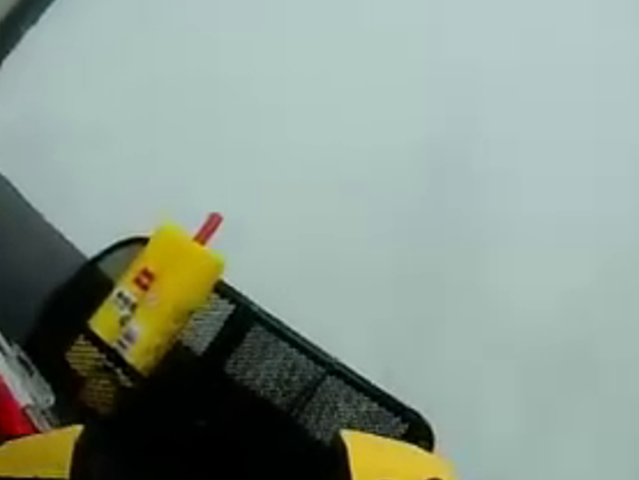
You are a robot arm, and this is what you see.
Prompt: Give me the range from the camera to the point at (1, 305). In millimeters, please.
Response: 267 mm

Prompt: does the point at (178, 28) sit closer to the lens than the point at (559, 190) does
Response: No

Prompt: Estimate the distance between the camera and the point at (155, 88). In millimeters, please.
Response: 710 mm

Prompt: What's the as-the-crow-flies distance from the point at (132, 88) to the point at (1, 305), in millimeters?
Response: 544 mm

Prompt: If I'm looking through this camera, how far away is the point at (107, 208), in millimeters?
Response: 669 mm

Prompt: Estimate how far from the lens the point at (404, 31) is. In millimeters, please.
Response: 682 mm

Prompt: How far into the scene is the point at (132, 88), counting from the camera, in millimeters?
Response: 718 mm

